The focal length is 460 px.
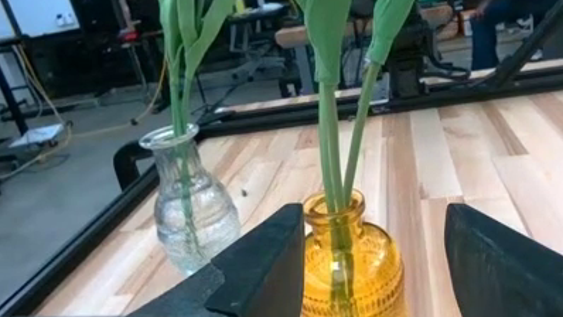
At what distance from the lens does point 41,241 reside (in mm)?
2594

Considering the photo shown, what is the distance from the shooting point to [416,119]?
2.242 ft

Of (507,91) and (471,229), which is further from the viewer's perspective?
(507,91)

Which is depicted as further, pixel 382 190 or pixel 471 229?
pixel 382 190

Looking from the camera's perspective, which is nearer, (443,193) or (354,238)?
(354,238)

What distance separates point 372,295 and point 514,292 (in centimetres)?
16.5

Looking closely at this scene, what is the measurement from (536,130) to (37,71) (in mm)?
5588

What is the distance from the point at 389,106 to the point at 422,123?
3.37 inches

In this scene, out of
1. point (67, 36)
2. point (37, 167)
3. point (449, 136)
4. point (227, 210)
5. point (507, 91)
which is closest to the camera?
point (227, 210)

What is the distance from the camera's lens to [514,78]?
0.693 metres

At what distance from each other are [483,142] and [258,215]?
29.7 centimetres

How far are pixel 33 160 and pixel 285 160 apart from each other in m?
3.908

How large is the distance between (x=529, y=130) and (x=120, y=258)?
0.510 meters

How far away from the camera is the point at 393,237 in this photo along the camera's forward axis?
41.9cm

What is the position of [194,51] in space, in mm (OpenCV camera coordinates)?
(-68, -86, 375)

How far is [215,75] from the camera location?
188.31 inches

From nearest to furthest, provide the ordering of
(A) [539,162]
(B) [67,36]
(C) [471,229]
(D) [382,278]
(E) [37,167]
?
(C) [471,229] → (D) [382,278] → (A) [539,162] → (E) [37,167] → (B) [67,36]

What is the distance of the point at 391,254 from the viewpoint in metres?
0.231

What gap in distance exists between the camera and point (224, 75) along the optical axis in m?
4.756

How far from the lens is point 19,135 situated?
450.1 cm

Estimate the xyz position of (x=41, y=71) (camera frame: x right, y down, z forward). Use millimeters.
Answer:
(-2566, -943, 5213)

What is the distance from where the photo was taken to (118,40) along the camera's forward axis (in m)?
4.784

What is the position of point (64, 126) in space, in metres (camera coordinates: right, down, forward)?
(-2.043, -0.306, 4.583)
